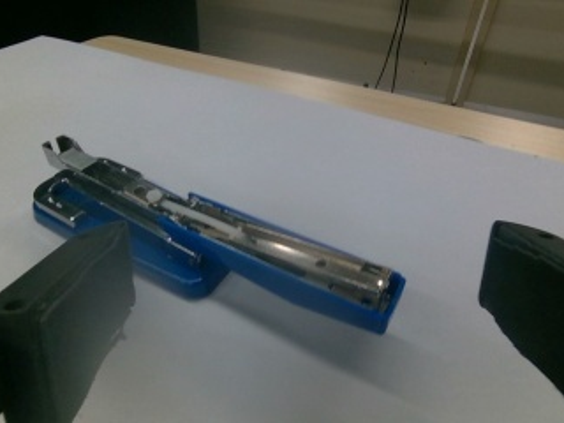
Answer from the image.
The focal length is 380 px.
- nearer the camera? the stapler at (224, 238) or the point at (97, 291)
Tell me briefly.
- The point at (97, 291), I think.
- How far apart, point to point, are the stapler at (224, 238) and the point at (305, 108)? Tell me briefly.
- Straight line: 20.4 centimeters.
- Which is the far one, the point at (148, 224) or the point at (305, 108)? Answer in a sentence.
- The point at (305, 108) is further.
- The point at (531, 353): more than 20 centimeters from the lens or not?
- No.
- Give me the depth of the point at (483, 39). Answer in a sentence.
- It's about 120.8 centimeters away.
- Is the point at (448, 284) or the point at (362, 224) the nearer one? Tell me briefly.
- Going with the point at (448, 284).
